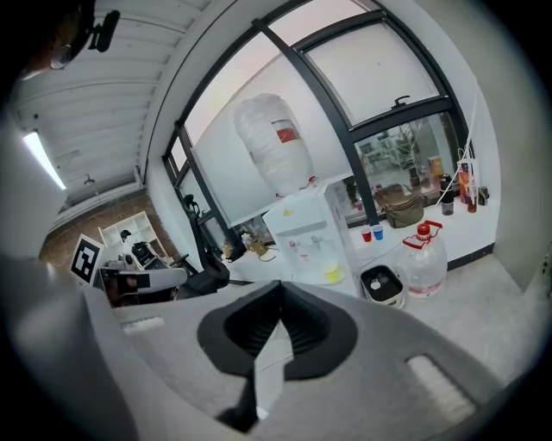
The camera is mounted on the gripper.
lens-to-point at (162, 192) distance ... 192.7 centimetres.
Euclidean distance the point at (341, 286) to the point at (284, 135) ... 72.4 centimetres.
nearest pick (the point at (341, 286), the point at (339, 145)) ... The point at (341, 286).
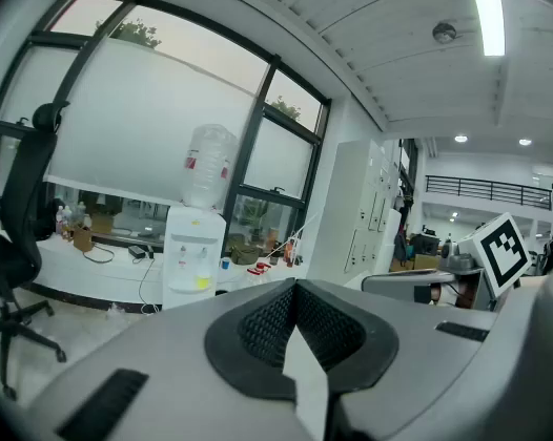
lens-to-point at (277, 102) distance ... 152.1 centimetres.
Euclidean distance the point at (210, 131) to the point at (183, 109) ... 72.4 centimetres.
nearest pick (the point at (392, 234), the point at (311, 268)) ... The point at (311, 268).
